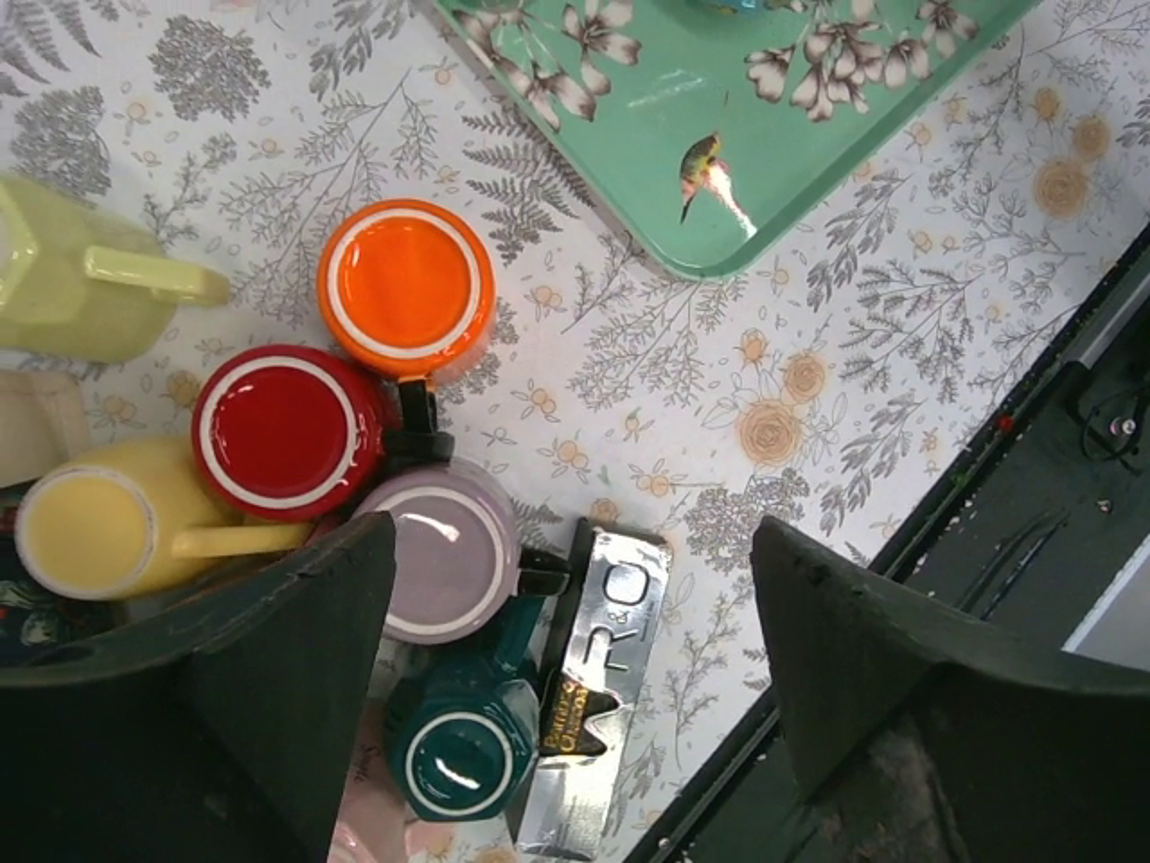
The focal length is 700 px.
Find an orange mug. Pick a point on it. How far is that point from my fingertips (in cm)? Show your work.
Where the fingertips would meet: at (568, 529), depth: about 14.9 cm
Orange mug: at (405, 283), depth: about 32.8 cm
Forward = object depth - fingertip depth = 32.8 - 14.9 = 17.9 cm
Right of the fingertips: about -7.9 cm
Down from the fingertips: about -9.2 cm
Distance = sqrt(forward^2 + right^2 + down^2) = sqrt(17.9^2 + (-7.9)^2 + (-9.2)^2) = 21.6 cm
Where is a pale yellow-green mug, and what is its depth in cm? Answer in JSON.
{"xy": [90, 286], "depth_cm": 31.2}
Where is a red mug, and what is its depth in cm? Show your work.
Location: (290, 421)
Edges: (200, 398), (379, 469)
Size in the image = sqrt((379 - 200)^2 + (469 - 398)^2) = 193 px
True size: about 8.5 cm
Distance = focal length * true size / size in the image = 700 * 8.5 / 193 = 30.8 cm
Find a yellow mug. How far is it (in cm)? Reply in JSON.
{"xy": [121, 522], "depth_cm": 29.5}
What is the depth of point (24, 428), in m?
0.34
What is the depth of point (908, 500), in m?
0.45
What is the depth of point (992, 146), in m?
0.46
